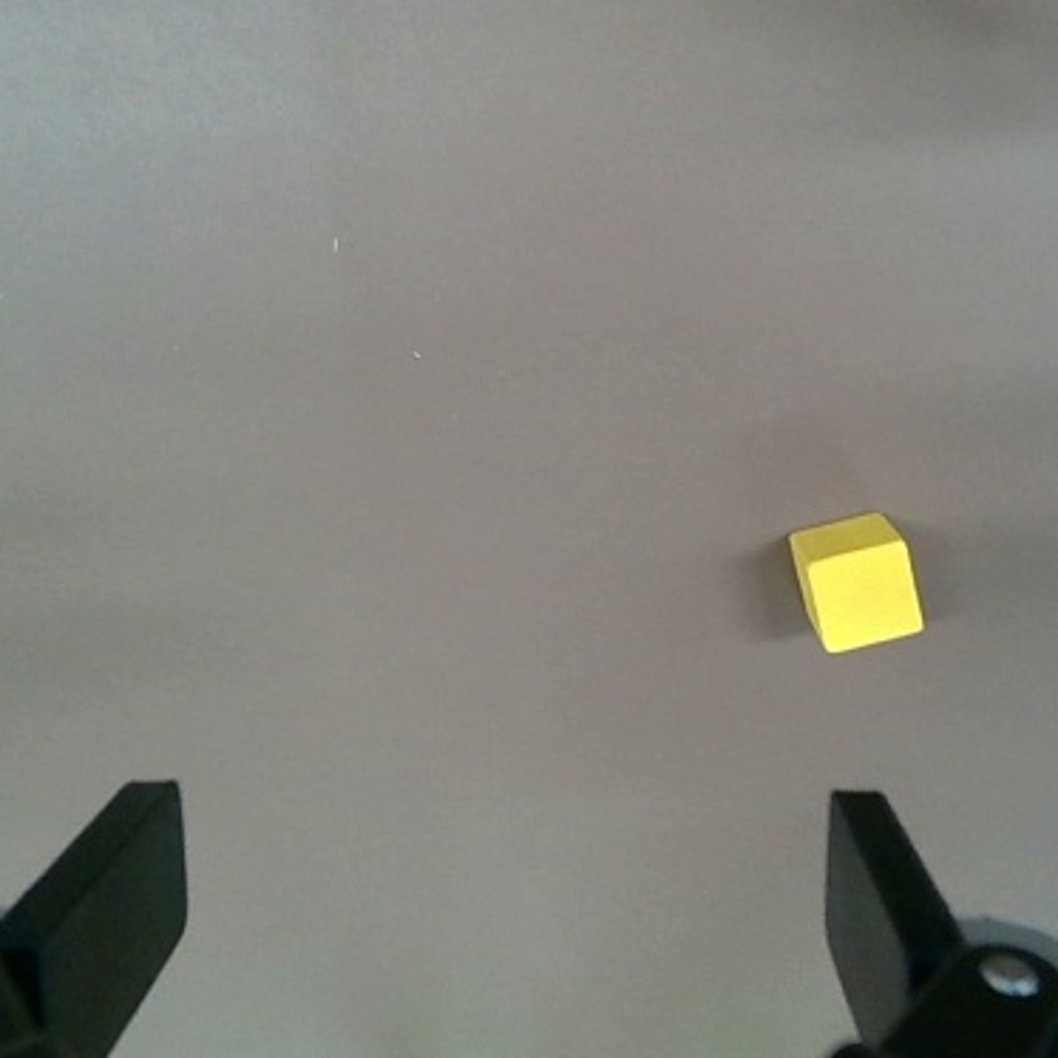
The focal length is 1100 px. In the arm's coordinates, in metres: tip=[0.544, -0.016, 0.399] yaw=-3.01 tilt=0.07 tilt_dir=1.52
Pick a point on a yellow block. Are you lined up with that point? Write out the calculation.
Yellow block: at (855, 577)
Going straight down, the gripper lands at: (569, 387)
Gap right in the picture ≈ 0.139 m
Gap up in the picture ≈ -0.088 m
Picture right, in the arm's axes = (cos(yaw), sin(yaw)) = (cos(-3.01), sin(-3.01)) = (-0.991, -0.131)
Picture up, in the arm's axes = (-sin(yaw), cos(yaw)) = (0.131, -0.991)
Move = gap right × picture right + gap up × picture up = 0.139 × (-0.991, -0.131) + (-0.088) × (0.131, -0.991) = (-0.149, 0.069) m
Goal = tip + move = (0.544, -0.016) + (-0.149, 0.069) = (0.395, 0.053) m
Distance to move = √((-0.149)² + 0.069²) = 0.164 m
Lined up (within 0.02 m)? 0.164 ≥ 0.02, so no
